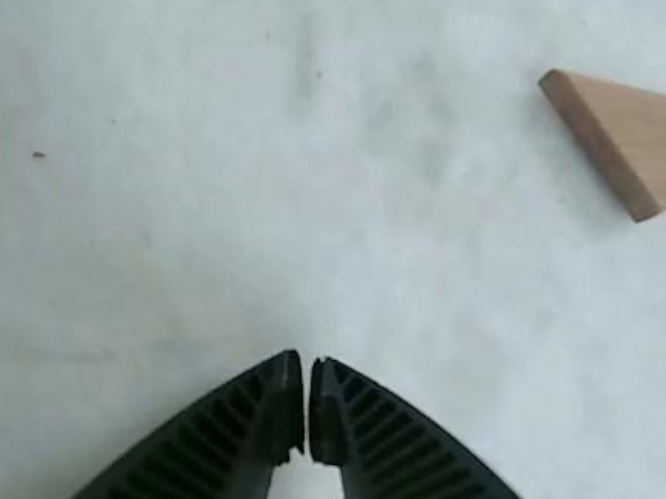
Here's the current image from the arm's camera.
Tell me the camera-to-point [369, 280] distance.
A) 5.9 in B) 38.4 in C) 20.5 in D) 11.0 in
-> A
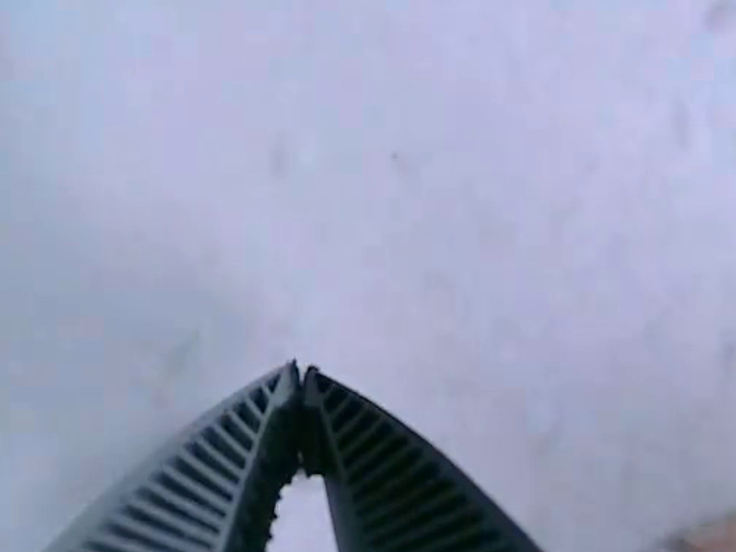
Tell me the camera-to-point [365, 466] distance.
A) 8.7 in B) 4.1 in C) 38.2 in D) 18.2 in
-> B
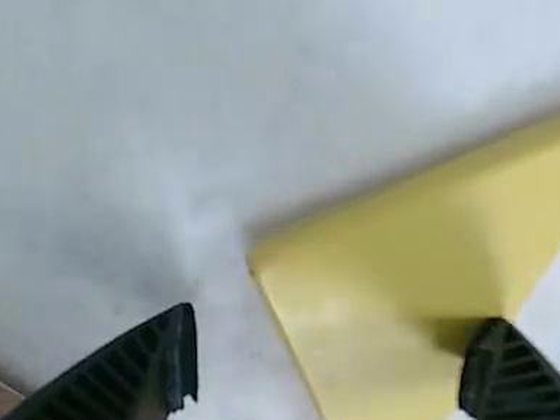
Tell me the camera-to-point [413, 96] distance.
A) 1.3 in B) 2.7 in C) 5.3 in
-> C
